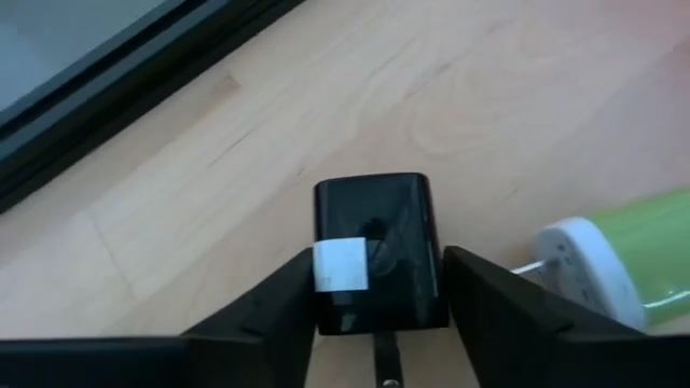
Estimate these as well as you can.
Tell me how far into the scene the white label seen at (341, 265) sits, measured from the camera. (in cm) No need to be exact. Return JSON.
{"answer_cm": 9}
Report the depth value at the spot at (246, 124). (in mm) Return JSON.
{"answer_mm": 140}
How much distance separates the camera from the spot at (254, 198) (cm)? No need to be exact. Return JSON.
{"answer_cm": 13}
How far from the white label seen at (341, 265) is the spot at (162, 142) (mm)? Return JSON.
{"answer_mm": 100}
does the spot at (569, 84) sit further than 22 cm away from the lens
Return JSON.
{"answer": false}
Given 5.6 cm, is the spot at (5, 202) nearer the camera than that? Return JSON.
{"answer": false}
